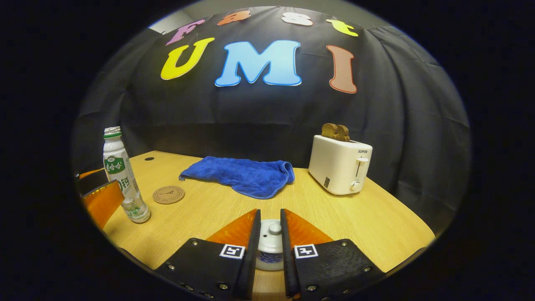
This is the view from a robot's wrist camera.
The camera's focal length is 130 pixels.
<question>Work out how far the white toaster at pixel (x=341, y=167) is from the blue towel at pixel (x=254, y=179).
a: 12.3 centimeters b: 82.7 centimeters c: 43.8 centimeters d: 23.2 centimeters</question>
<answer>d</answer>
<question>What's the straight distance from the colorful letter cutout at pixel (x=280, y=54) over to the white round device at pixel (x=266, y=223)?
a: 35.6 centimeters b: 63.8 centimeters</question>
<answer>b</answer>
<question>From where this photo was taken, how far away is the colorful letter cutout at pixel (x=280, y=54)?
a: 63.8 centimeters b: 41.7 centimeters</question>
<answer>b</answer>
